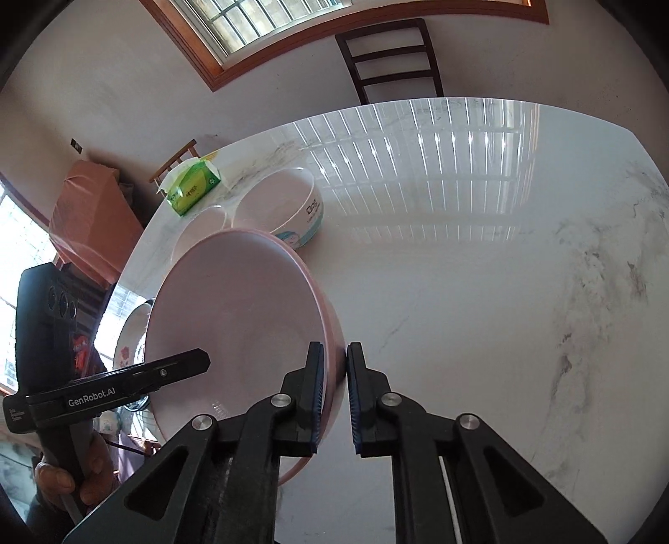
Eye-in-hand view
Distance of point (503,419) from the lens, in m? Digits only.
0.148
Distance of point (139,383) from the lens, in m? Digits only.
0.117
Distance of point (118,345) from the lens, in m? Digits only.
0.347
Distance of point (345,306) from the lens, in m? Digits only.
0.252
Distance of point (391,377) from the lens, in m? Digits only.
0.202
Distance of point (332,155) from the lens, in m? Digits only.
0.395
